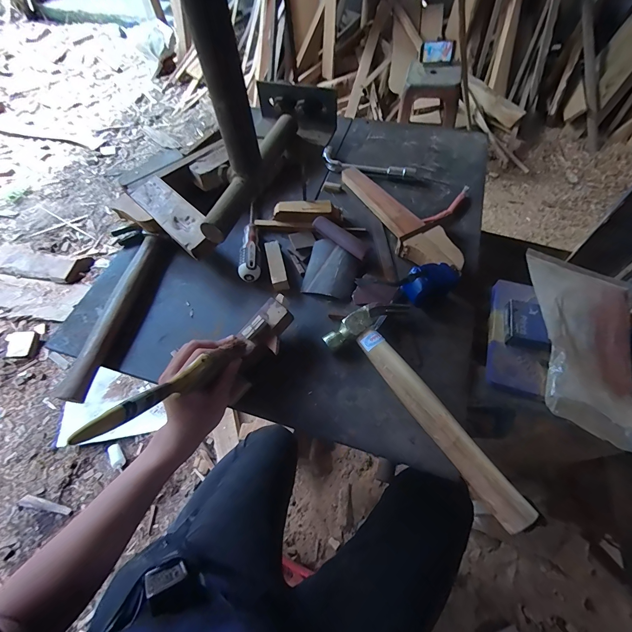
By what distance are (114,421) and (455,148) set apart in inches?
30.14

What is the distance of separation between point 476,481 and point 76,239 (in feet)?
8.21

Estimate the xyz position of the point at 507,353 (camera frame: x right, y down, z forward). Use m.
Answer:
(0.253, 0.050, 0.425)

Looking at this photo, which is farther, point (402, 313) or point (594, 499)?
point (594, 499)

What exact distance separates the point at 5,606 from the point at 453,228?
2.477 feet

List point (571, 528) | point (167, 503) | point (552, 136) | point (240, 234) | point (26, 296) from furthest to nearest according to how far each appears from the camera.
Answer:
point (552, 136)
point (26, 296)
point (167, 503)
point (571, 528)
point (240, 234)

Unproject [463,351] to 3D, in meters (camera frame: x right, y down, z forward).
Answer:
(0.200, 0.048, 0.437)

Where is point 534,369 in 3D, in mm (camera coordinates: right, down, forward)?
(279, 68, 411)

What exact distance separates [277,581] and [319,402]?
41.7 centimetres

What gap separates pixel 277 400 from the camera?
0.42m

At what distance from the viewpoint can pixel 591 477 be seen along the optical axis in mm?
643

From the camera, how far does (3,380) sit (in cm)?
156.9

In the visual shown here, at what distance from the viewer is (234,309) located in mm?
492

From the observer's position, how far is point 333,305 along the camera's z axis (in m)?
0.49

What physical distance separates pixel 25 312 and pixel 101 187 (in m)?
1.09

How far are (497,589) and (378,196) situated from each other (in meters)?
1.14

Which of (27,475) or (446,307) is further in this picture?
(27,475)

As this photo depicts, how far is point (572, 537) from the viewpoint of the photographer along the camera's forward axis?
2.975ft

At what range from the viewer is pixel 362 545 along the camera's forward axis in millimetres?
529

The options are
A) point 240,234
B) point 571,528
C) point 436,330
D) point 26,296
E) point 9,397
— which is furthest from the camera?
point 26,296

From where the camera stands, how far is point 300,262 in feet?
1.72

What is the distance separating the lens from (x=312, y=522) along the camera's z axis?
107.7cm

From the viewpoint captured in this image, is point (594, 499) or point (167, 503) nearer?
point (594, 499)
